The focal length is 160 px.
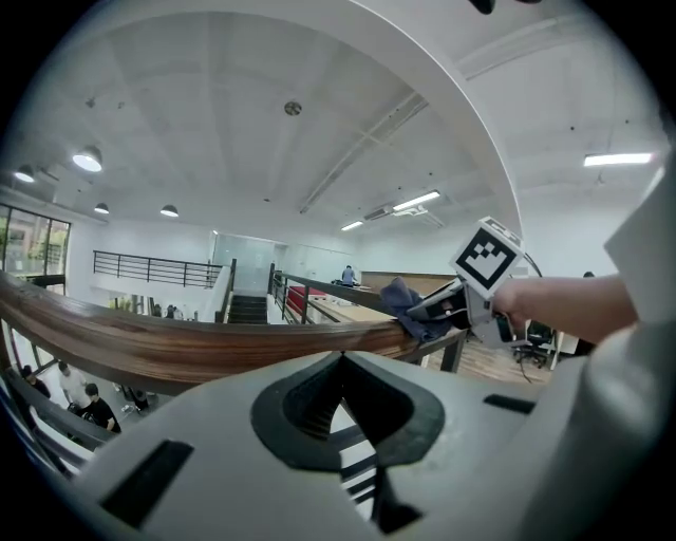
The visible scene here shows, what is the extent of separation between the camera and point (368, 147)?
2447 millimetres

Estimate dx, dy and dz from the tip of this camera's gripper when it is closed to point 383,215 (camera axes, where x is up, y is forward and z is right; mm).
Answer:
(1573, 3880, 1124)

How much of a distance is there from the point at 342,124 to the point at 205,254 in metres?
5.974

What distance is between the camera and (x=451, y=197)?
3309 mm

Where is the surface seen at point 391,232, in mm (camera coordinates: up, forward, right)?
(1464, 5652, 1861)

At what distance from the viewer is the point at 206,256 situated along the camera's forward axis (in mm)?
4825

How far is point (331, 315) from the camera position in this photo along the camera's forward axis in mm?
1198

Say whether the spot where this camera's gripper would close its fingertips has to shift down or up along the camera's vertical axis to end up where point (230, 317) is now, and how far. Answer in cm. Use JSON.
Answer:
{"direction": "down", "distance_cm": 135.9}

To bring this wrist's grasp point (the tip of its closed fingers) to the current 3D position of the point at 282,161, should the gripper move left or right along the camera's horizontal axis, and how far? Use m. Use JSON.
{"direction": "left", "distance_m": 1.401}

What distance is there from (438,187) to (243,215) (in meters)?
6.183

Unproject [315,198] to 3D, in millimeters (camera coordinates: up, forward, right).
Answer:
(2308, 4633, -796)

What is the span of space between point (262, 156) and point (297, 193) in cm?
182.4

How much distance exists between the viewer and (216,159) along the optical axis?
288.2 centimetres

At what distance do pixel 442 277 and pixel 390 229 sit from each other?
8.704 feet

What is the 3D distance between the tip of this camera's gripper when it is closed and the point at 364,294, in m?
0.735

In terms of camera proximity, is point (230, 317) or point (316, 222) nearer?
point (230, 317)

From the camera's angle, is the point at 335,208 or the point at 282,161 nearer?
the point at 282,161

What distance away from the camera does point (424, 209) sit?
329.7 cm

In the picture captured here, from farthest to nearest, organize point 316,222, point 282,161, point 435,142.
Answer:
1. point 316,222
2. point 282,161
3. point 435,142

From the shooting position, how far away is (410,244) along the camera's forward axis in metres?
4.919

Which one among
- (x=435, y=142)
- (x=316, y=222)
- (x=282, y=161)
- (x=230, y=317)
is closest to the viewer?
(x=435, y=142)

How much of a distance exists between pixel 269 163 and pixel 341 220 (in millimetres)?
3575

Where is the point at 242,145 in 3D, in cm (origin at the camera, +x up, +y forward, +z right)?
(278.4, 259.3, -215.2)

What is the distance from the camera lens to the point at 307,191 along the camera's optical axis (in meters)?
4.676

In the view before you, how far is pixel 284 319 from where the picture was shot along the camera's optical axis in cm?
297.1

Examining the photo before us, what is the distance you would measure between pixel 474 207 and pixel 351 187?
3.222 m

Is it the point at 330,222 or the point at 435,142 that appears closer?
the point at 435,142
